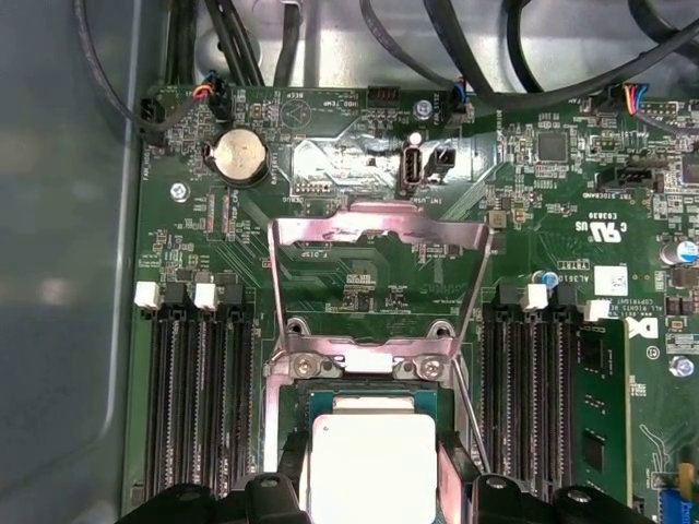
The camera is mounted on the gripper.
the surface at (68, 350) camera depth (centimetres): 13.2
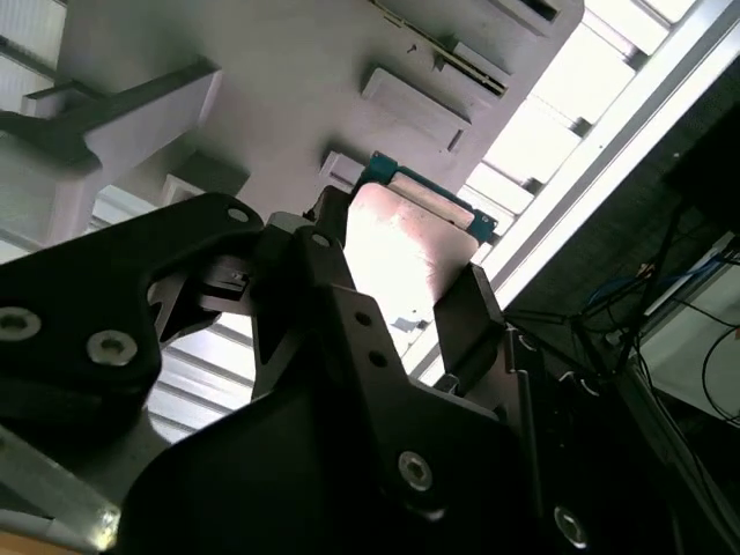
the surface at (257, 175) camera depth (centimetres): 26.3
